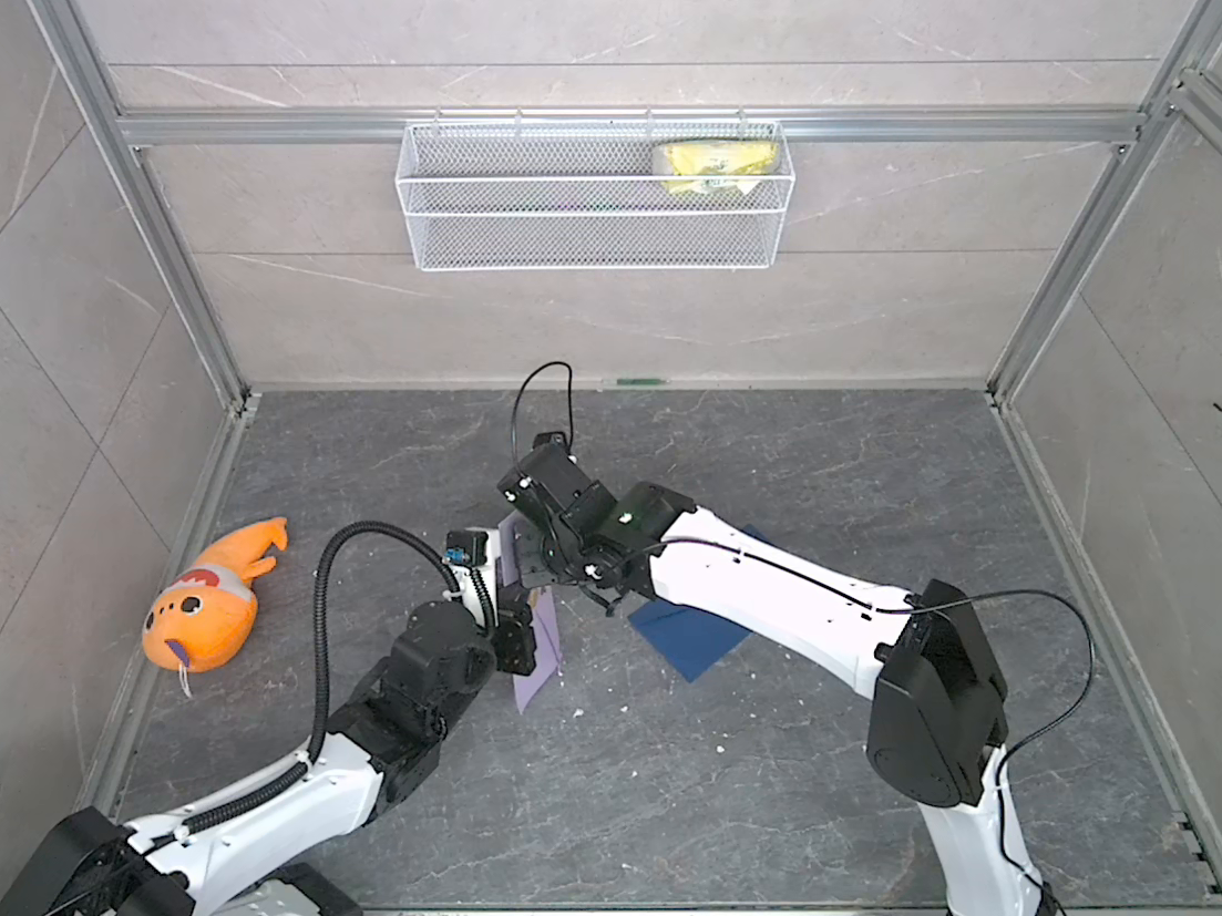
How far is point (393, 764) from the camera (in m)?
0.61
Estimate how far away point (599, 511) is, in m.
0.66
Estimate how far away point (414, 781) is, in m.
0.64
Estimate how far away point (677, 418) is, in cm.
120.2
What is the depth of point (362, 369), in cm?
124.6
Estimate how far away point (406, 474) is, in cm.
112.8
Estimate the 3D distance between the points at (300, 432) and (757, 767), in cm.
77.2
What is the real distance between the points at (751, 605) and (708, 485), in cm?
54.7
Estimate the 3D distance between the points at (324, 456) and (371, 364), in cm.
17.5
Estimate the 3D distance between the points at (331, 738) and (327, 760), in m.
0.03
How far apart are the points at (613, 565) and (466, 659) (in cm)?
14.9
